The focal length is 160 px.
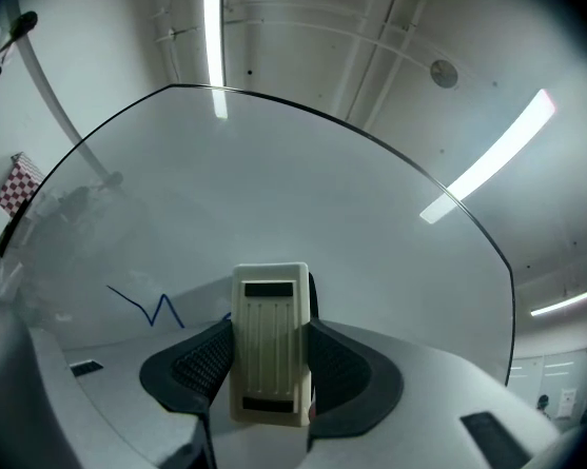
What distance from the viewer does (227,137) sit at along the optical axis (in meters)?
0.222

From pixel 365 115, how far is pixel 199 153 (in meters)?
2.094

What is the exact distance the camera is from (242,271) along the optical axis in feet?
0.317

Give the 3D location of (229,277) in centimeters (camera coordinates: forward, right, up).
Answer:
(13.2, -5.7, -3.9)

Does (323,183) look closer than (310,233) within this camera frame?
No

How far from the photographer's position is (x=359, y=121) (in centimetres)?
163.7

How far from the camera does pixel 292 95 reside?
1.697 metres

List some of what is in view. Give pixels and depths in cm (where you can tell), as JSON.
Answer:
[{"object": "eraser", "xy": [272, 343], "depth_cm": 8.7}, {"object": "blue zigzag", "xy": [154, 316]}]

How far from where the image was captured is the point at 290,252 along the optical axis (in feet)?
0.503

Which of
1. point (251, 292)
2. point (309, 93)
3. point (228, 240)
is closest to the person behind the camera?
point (251, 292)

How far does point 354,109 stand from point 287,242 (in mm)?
2086

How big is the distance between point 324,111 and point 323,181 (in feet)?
7.190

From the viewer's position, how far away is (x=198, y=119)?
24.1cm

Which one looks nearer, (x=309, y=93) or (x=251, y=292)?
(x=251, y=292)

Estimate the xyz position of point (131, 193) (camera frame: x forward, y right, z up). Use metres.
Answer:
(0.147, -0.215, 0.058)

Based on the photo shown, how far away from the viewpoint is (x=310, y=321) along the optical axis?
0.300ft

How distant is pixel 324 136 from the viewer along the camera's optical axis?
0.875 ft

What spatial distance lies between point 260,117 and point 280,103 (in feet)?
0.317
